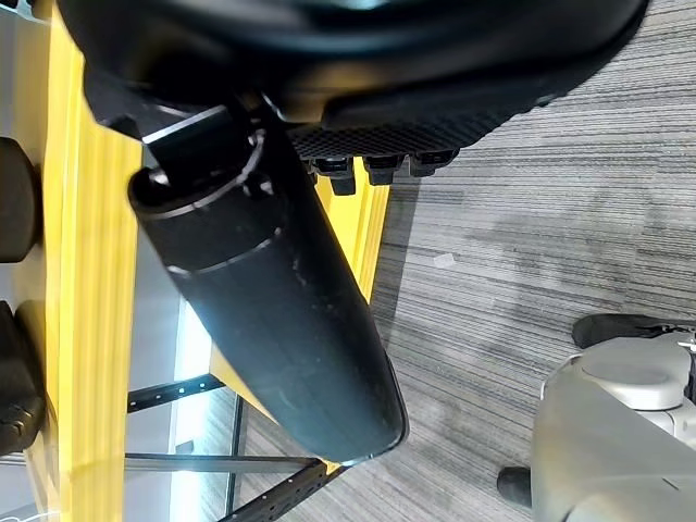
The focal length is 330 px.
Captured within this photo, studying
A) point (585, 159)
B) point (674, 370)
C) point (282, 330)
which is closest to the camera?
point (282, 330)

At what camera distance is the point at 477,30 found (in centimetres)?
4.2

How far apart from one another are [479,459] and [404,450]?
0.18 meters

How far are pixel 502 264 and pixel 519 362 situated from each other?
0.19 m

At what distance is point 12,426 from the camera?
0.33m

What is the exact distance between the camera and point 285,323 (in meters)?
0.06

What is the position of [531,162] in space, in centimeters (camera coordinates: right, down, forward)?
(34.9, -20.6, 62.6)

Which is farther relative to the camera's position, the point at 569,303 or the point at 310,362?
the point at 569,303

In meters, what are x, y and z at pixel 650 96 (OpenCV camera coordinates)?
(0.482, -0.277, 0.517)

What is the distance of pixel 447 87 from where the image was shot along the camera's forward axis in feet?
0.16

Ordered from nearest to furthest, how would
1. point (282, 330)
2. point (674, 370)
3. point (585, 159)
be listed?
point (282, 330), point (674, 370), point (585, 159)

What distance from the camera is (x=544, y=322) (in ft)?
1.98

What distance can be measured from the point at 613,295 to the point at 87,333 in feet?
2.35

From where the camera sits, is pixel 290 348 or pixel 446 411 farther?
pixel 446 411

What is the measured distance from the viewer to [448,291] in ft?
2.38

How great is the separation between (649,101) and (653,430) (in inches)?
22.10

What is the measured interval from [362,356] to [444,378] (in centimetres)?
71.7

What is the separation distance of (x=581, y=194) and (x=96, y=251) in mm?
701

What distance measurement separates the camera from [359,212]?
21.37 inches

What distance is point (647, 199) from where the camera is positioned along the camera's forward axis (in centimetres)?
51.8

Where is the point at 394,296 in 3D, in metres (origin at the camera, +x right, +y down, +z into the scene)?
(0.117, 0.063, 0.817)

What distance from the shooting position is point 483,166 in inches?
26.96

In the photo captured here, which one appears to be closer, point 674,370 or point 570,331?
point 674,370
